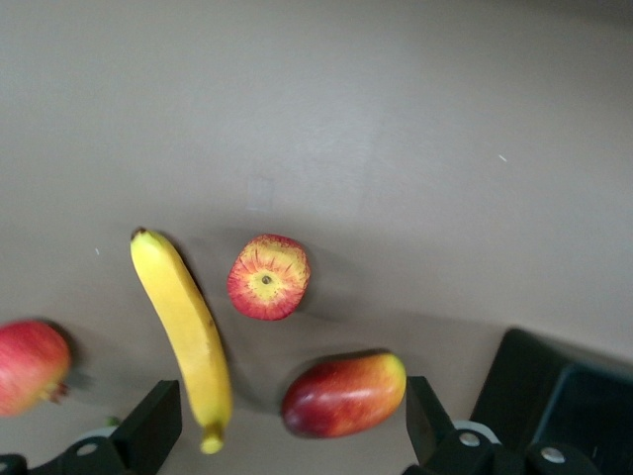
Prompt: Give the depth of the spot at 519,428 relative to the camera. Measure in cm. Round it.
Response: Close to 32 cm.

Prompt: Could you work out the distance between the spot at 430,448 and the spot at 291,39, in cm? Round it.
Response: Approximately 33 cm.

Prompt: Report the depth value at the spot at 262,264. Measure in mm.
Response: Estimated at 307 mm.

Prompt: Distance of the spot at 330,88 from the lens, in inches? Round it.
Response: Looks like 14 in.

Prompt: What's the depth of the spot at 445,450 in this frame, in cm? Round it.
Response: About 10 cm.

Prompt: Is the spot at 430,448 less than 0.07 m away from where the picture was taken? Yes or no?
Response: no

